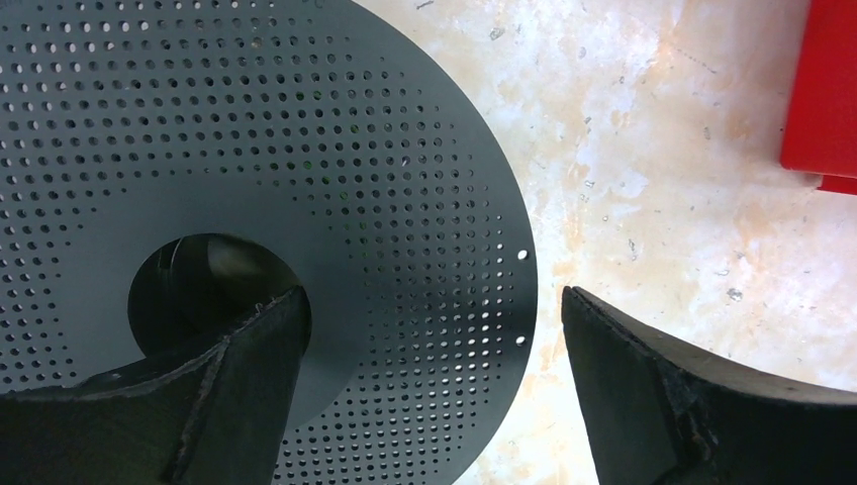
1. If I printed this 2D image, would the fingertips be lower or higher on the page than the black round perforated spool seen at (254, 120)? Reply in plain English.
In the 2D image, the fingertips appear lower than the black round perforated spool seen at (254, 120).
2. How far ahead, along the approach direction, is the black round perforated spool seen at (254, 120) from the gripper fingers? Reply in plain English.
Projected onto the approach axis, the distance from the fingertips to the black round perforated spool seen at (254, 120) comes to 0.8 inches.
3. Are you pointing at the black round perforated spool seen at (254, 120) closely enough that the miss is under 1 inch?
No.
